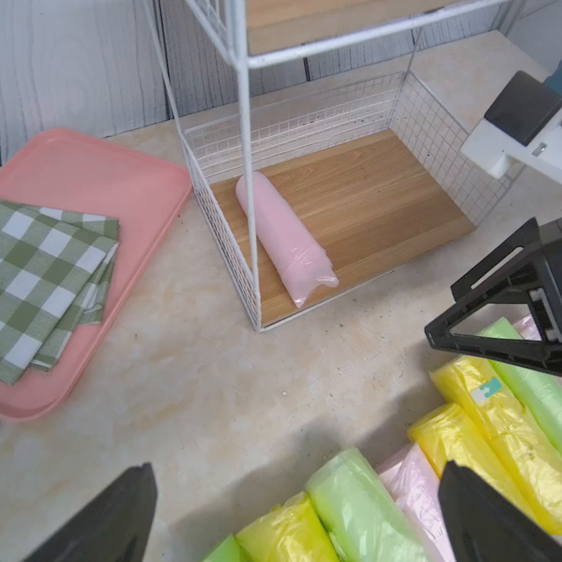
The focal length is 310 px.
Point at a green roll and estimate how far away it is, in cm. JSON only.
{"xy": [366, 525], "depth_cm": 21.4}
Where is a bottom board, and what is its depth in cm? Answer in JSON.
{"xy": [363, 195], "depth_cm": 39.3}
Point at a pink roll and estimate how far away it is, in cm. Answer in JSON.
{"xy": [298, 256], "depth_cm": 30.0}
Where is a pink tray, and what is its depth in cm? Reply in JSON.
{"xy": [70, 170], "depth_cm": 38.5}
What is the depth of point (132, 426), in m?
0.277
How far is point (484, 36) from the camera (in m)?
0.591
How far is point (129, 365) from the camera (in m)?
0.298
